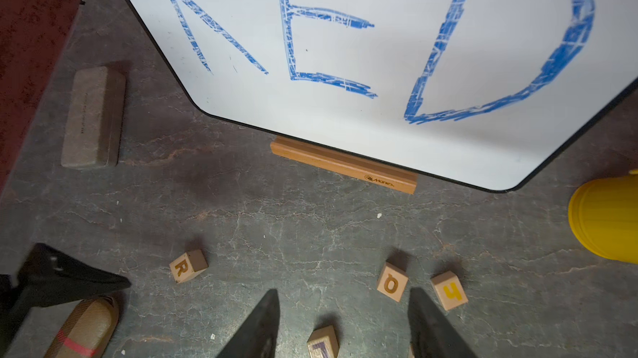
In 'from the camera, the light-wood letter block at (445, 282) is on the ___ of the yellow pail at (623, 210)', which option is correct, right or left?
left

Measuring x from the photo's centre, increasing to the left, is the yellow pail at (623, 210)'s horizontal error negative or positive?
negative

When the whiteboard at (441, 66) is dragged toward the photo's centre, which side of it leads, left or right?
left

